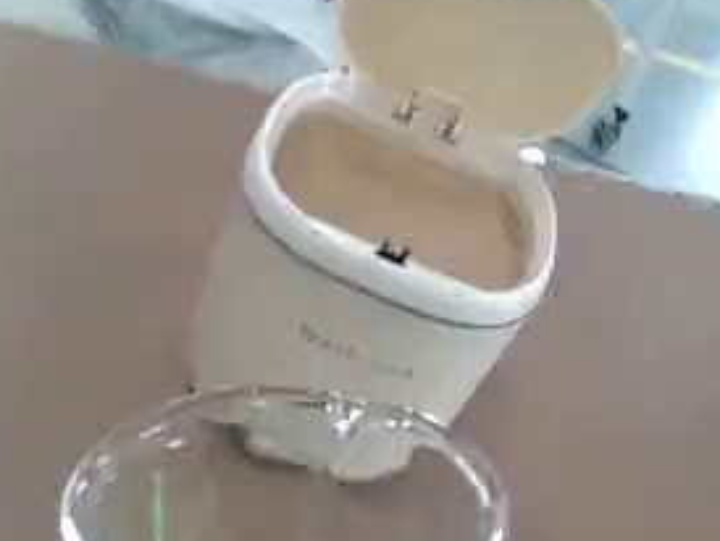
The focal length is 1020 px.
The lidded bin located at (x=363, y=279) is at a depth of 370 millimeters.
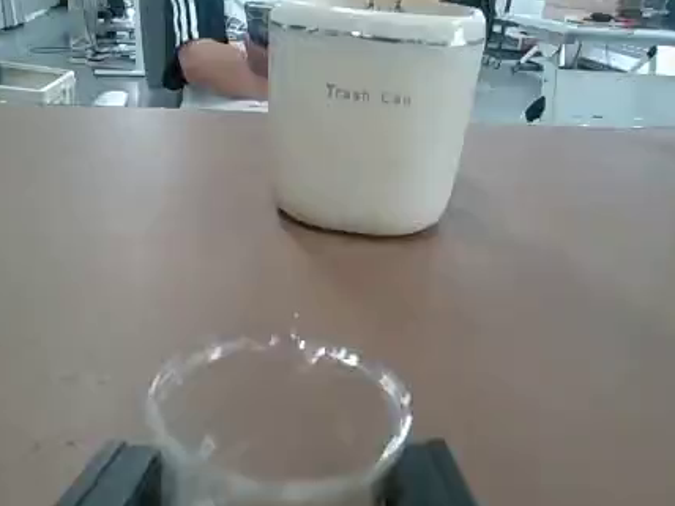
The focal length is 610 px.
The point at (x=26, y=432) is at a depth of 216 millimeters.
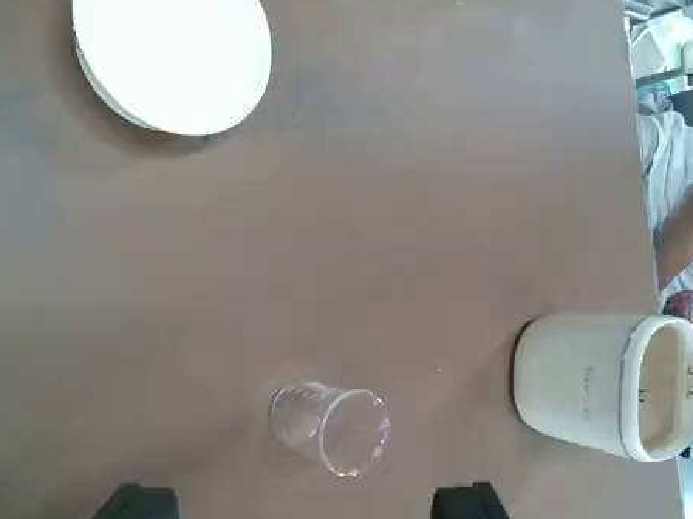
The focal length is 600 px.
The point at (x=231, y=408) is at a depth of 417 millimeters.
